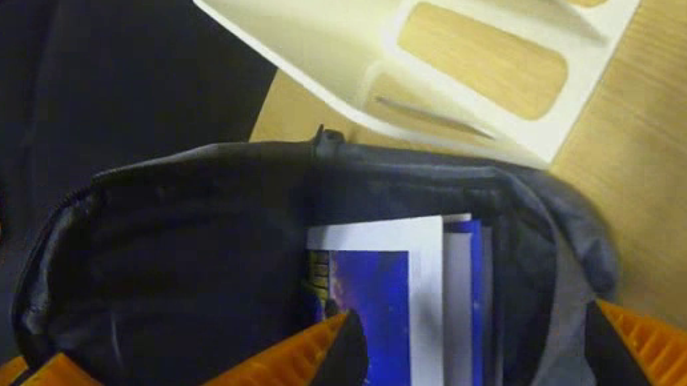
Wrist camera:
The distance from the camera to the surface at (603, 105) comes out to 7.3 in.
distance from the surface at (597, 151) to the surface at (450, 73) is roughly 5.2 in
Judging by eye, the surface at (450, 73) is 11.2 in from the camera.
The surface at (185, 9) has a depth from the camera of 17.3 in.
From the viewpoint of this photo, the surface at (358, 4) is 12.8 in away.
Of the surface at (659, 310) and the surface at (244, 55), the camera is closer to the surface at (659, 310).
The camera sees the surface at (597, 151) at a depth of 7.4 in.
